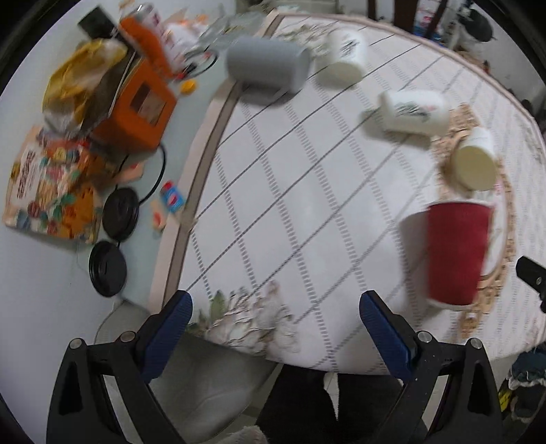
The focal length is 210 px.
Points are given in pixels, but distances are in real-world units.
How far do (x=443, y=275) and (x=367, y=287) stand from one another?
0.090 m

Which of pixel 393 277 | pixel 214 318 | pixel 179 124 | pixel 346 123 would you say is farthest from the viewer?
pixel 179 124

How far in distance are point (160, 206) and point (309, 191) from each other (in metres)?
0.209

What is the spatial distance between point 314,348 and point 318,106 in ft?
1.049

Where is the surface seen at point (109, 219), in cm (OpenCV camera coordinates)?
(-27.1, -0.8, 27.4)

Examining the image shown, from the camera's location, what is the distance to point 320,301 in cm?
22.1

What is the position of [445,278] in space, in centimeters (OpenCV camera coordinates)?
(17.4, 5.4, 15.6)

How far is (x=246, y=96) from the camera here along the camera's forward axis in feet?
0.944

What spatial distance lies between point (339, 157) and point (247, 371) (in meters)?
0.497

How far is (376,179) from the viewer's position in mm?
238

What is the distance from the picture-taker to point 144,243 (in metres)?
0.275

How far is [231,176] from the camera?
0.266 metres

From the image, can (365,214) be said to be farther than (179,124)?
No

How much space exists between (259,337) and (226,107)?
12.90 inches

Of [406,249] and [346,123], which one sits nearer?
[406,249]

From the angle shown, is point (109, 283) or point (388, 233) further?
point (109, 283)

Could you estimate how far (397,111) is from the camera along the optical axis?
7.94 inches

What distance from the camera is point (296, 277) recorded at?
0.230 metres

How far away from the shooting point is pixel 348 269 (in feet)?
0.733

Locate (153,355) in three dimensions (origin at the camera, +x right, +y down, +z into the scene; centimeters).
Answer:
(-4.9, 5.4, 6.3)

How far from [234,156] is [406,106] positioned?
0.235 metres

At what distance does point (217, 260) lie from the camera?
0.812ft

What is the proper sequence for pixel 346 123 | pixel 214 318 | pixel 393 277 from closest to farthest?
pixel 393 277
pixel 214 318
pixel 346 123
